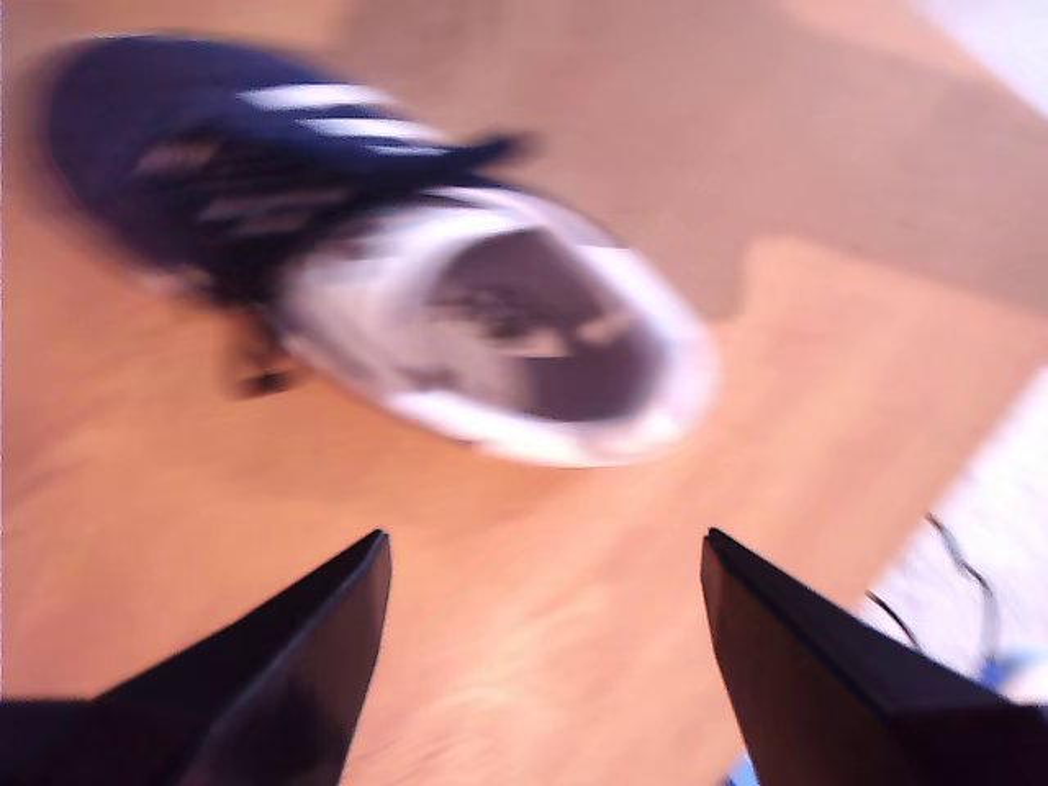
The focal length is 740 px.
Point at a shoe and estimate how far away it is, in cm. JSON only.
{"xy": [379, 246], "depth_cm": 20.9}
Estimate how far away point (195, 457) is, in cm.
30.4
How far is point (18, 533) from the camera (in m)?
0.302
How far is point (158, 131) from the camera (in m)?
0.255
